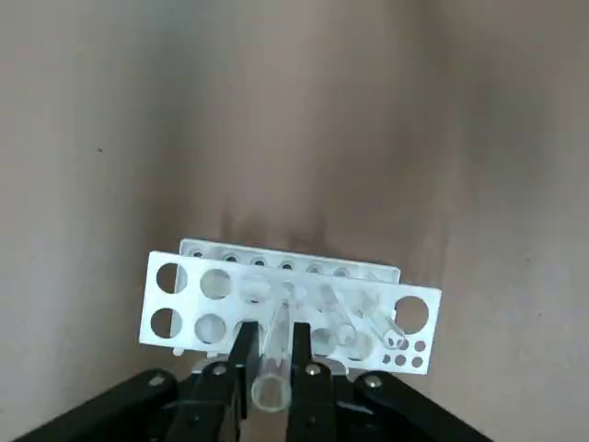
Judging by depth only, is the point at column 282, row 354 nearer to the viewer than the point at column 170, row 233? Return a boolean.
True
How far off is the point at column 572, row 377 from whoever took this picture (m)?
0.393 metres, roughly.
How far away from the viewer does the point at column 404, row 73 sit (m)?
Roughly 0.355 metres from the viewpoint.
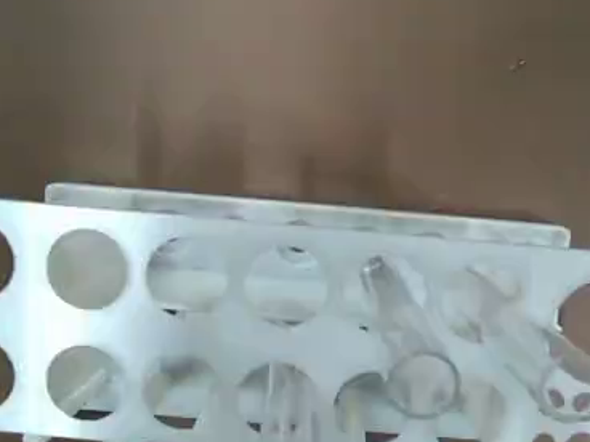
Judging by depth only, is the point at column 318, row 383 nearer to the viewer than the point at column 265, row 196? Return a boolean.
True
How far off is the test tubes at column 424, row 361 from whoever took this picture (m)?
0.166 metres, roughly.
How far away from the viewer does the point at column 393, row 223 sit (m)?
Roughly 0.265 metres from the viewpoint.
